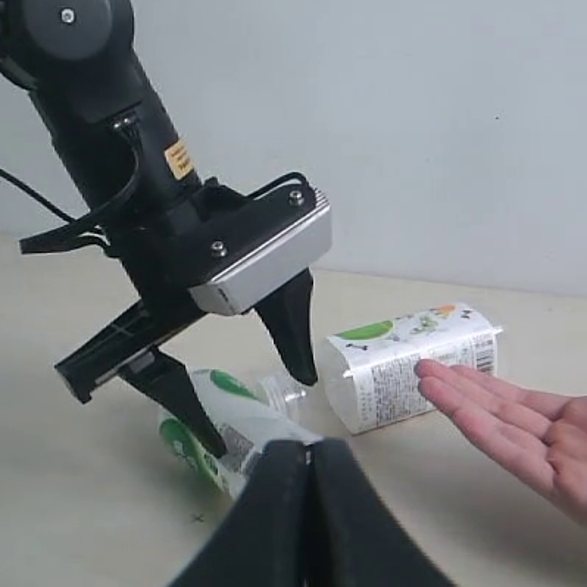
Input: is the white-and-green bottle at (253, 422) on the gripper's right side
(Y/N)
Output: N.
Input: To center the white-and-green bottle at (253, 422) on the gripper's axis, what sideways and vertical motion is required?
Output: Left 2.8 cm and down 15.1 cm.
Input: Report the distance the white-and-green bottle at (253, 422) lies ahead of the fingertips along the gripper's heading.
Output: 27.6 cm.
